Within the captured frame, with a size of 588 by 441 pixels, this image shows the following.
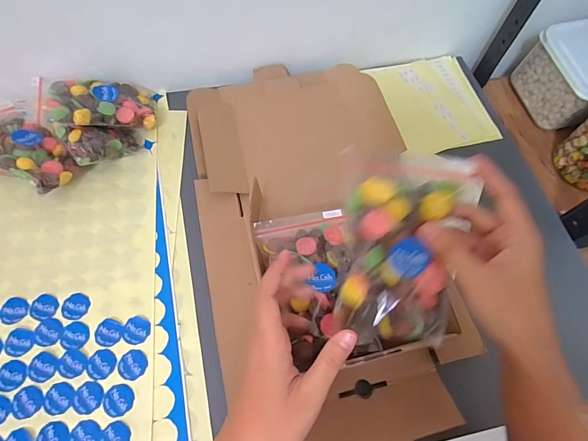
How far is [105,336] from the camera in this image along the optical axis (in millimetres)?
377

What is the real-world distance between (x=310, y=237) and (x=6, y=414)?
33.8 centimetres

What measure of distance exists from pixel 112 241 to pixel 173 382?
0.177m

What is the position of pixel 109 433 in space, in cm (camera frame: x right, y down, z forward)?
(-17.4, 20.1, 33.8)

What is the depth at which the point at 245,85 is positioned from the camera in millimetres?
514

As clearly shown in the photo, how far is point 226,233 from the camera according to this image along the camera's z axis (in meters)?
0.405

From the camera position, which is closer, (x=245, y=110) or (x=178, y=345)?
(x=178, y=345)

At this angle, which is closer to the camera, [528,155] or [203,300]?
[203,300]

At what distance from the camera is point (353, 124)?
0.476 m

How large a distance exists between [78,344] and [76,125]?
0.255m

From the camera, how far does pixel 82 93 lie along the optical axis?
1.477 ft

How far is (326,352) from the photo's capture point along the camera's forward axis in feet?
0.776

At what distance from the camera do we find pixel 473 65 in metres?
0.590

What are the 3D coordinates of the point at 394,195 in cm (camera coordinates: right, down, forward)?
(7.3, -1.8, 25.8)

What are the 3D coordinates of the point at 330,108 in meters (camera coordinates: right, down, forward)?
(0.051, -0.155, 0.494)

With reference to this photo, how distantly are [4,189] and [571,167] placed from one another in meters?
0.762

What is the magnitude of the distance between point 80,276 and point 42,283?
0.136ft

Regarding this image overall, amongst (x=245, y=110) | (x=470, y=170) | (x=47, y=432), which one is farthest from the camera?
(x=245, y=110)

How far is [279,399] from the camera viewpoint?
23.3 centimetres

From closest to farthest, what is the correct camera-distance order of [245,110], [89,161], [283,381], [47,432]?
1. [283,381]
2. [47,432]
3. [89,161]
4. [245,110]

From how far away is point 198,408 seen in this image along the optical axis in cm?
35.3

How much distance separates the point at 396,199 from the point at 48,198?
0.422 metres
